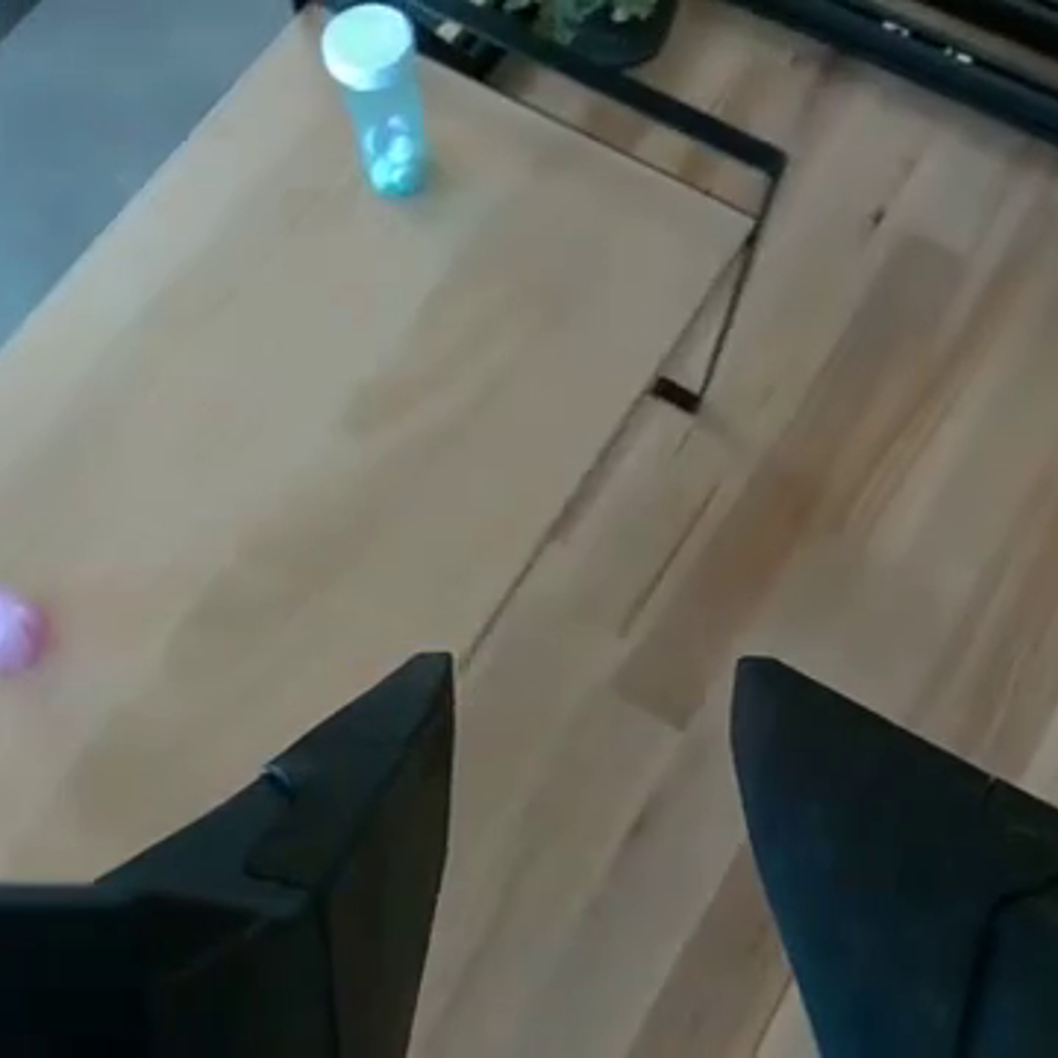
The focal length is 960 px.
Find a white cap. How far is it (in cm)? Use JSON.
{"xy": [371, 54], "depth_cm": 28.4}
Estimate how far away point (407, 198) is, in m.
0.338
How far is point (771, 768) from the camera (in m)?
0.093
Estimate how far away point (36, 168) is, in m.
1.541
